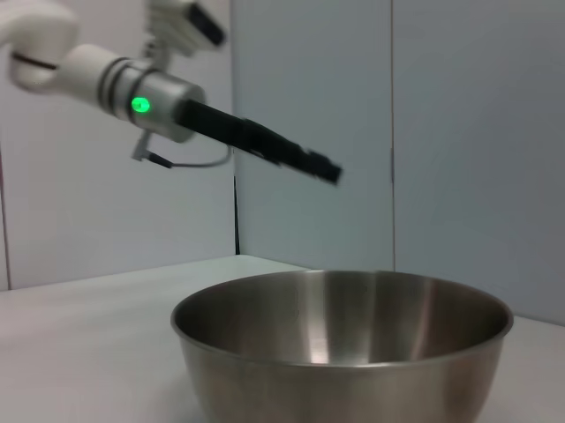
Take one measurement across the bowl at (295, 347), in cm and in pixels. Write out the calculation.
Physical size: about 17.8 cm
Opposite edges: (182, 347), (500, 347)
Apparent size = 500 - 182 = 318 px
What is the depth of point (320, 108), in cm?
82.9
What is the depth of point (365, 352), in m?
0.436
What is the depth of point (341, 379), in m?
0.256
